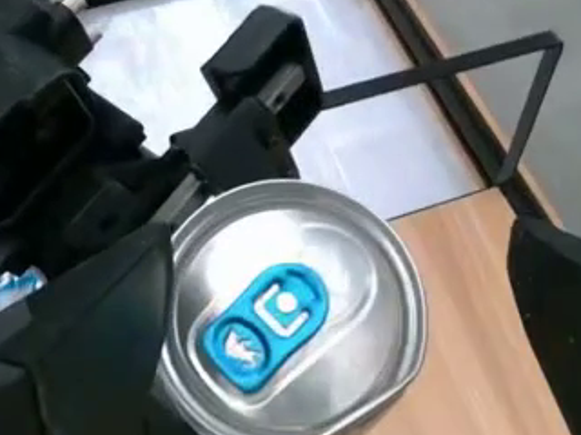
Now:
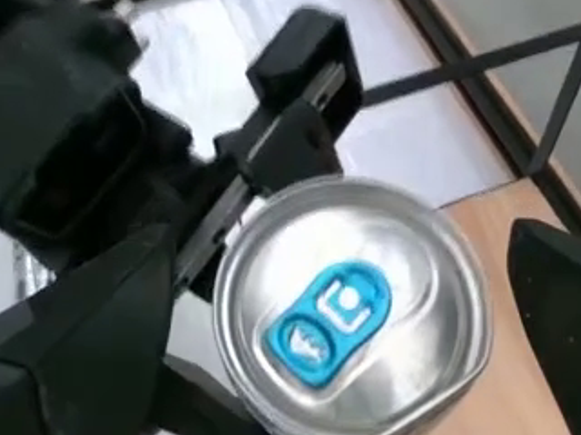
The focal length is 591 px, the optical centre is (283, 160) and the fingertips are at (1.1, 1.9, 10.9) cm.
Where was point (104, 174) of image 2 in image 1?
[47, 166]
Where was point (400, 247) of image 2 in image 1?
[340, 251]
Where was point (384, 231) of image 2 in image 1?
[325, 234]
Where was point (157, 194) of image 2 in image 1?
[103, 189]
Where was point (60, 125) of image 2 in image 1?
out of view
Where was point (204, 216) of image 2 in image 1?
[153, 213]
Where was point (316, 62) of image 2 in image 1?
[273, 61]
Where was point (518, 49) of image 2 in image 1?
[478, 55]
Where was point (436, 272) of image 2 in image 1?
[375, 277]
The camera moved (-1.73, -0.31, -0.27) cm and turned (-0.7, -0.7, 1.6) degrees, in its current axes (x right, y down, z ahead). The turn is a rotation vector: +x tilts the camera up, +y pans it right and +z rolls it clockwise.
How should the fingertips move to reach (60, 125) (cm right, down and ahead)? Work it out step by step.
Match in image 1: out of view, so can't triangulate
Estimated depth ~ 14.7 cm
Right of the camera = (x - centre x) * depth / focal length = (60 - 283) * 14.7 / 591 = -5.5 cm
Down from the camera = (y - centre y) * depth / focal length = (125 - 160) * 14.7 / 591 = -0.9 cm
From the fingertips = (right, down, depth) - fingertips = (-5.5, -0.9, 14.7) - (1.1, 1.9, 10.9) = (-6.6, -2.8, 3.8) cm
Between the fingers? no
